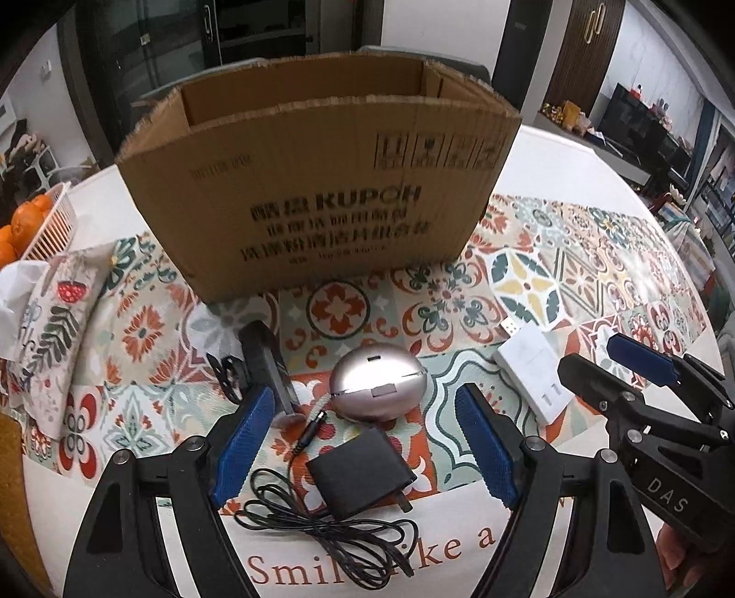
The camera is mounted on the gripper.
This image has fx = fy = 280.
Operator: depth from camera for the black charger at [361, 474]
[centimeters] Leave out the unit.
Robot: 13.9
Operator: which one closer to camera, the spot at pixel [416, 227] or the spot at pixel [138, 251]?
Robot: spot at pixel [416, 227]
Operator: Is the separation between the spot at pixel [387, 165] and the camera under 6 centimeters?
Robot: no
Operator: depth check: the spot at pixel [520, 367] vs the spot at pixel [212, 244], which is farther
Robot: spot at pixel [520, 367]
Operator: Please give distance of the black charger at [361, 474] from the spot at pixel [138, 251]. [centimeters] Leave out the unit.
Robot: 32.6
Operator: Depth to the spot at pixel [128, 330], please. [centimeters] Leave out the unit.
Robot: 19.9
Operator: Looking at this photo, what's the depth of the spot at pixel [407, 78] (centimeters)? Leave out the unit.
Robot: 20.0
